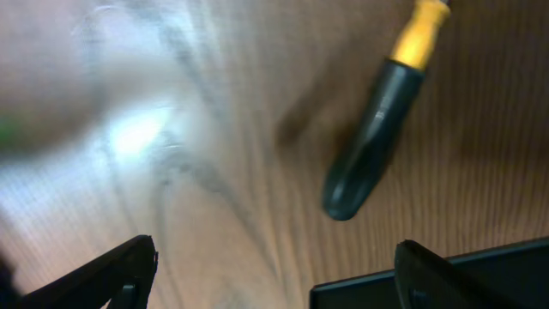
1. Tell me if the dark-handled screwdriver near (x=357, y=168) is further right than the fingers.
yes
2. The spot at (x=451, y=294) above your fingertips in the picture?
no
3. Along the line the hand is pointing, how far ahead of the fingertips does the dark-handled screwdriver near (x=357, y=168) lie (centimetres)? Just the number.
3.5
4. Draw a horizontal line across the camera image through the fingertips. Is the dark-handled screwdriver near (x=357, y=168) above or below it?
above
